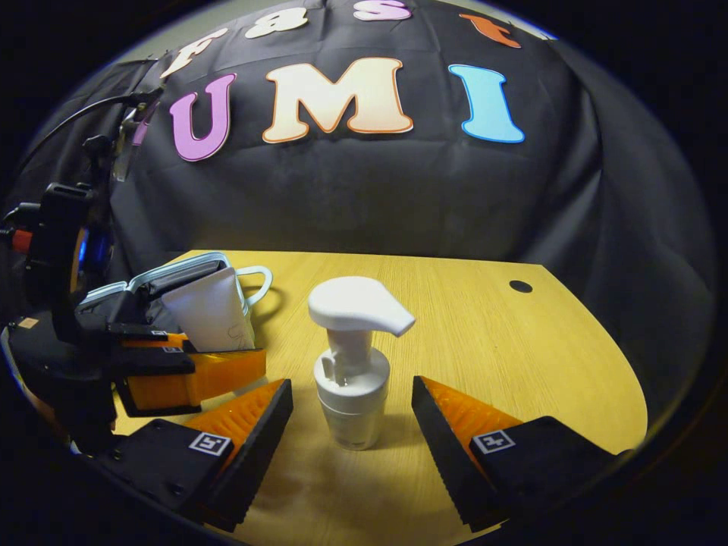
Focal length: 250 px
Prompt: Camera distance of the spot at pixel (278,258) in cm? Just the number.
Response: 60.5

Prompt: Is the suitcase at (179,267) farther from the camera than the white pump bottle at (353,364)?
Response: Yes.

Prompt: Give the depth of the spot at pixel (503,206) relative to the camera. (in cm) Just the number.
Response: 50.4

Prompt: Let me know whether the spot at pixel (475,428) is farther from the camera than 20 cm.
Response: No.

Prompt: How much is the distance from the spot at pixel (475,428) to the white pump bottle at (353,364) in cm? Just the number.
Response: 7.4

